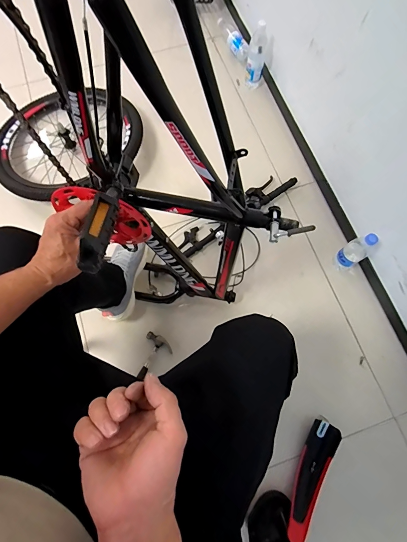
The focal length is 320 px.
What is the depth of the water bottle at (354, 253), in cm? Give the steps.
Opposite edges: (336, 264), (378, 236)
Actual size ≈ 15.8 cm
Size in pixels = sqrt((378 - 336)^2 + (264 - 236)^2) = 50 px
Distance = focal length * actual size / size in pixels = 320 * 15.8 / 50 = 101.1 cm
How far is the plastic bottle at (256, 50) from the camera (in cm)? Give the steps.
Opposite edges: (260, 20), (252, 88)
Actual size ≈ 26.3 cm
Size in pixels = sqrt((260 - 252)^2 + (88 - 20)^2) = 68 px
Distance = focal length * actual size / size in pixels = 320 * 26.3 / 68 = 123.8 cm
